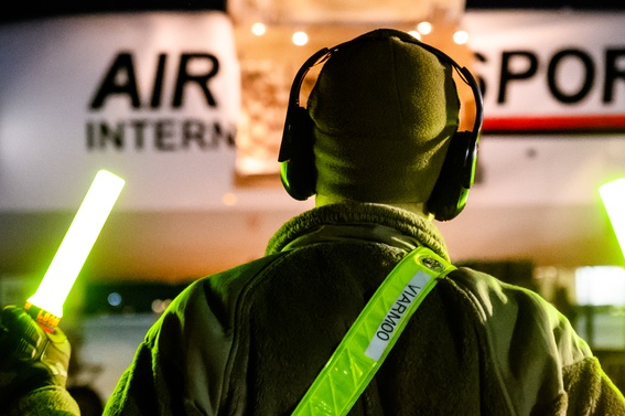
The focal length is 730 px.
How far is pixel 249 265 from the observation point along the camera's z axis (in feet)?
3.81

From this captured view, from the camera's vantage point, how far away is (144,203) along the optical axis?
911 centimetres

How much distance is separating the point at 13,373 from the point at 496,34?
30.0 ft

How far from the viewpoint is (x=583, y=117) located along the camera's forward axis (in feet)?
30.5

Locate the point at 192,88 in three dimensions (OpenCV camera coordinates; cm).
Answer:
(-148, -145, 918)

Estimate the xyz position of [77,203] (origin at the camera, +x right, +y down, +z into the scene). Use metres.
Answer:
(-2.95, -0.05, 9.23)

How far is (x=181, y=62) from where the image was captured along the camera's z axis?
924 cm

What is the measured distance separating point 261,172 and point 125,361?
3081mm

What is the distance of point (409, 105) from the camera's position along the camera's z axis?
4.05 feet

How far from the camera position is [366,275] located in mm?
1130

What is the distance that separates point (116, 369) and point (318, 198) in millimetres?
8816

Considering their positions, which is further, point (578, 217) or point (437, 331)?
point (578, 217)

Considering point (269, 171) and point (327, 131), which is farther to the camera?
point (269, 171)

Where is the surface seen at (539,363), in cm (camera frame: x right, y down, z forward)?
(34, 23, 108)

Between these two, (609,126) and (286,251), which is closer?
(286,251)

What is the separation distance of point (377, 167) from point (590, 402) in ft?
1.64

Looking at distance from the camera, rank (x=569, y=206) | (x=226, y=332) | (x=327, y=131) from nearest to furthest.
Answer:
(x=226, y=332)
(x=327, y=131)
(x=569, y=206)

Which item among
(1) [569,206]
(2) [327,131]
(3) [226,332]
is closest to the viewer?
(3) [226,332]

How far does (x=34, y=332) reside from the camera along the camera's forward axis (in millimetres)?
1243

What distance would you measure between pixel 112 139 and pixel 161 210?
105 cm

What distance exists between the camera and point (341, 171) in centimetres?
126

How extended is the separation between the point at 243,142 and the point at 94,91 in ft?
6.41

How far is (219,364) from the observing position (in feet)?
3.42
